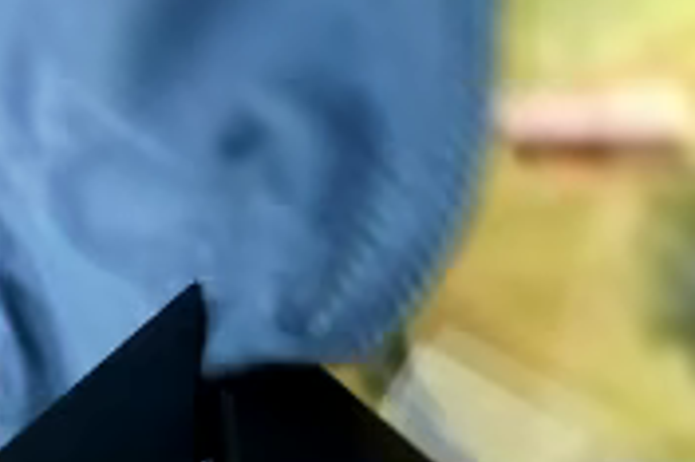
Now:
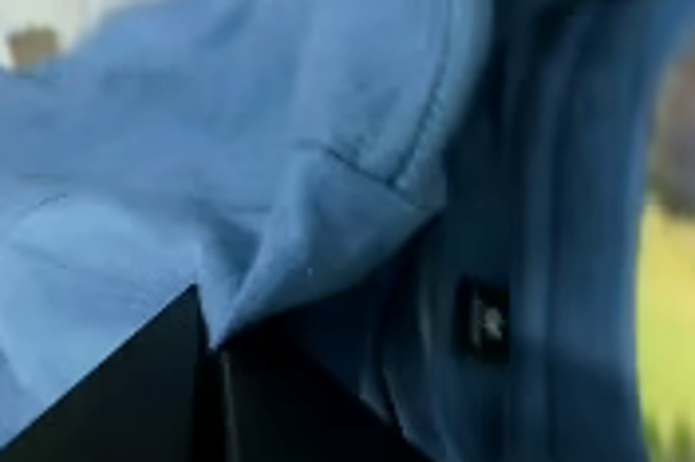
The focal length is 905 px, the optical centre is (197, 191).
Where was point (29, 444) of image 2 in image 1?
on the gripper
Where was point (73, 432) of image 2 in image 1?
on the gripper
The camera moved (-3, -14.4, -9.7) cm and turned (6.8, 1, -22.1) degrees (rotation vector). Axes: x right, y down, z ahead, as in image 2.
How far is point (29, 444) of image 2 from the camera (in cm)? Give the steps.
Match in image 1: it moves with the camera, so can't triangulate
Estimated depth ≈ 12.9 cm
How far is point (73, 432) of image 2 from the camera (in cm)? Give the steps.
Match in image 1: it moves with the camera, so can't triangulate
Estimated depth ≈ 13.1 cm
